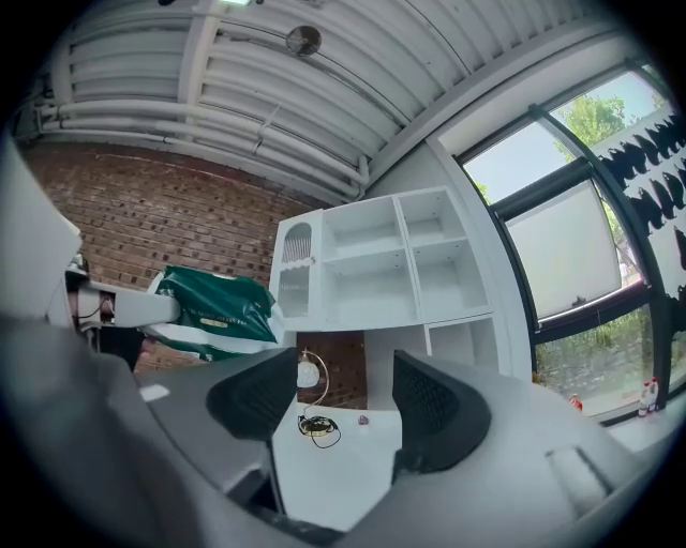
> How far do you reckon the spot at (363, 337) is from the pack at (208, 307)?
133.5 cm
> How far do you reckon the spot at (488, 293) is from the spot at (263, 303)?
70.9 cm
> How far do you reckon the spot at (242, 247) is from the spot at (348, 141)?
133.1 cm
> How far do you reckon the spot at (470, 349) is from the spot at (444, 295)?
29.8 cm
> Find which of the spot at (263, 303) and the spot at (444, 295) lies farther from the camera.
the spot at (444, 295)
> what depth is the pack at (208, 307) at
14.2 cm
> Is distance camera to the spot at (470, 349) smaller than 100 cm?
yep
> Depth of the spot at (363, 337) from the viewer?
132.6 cm
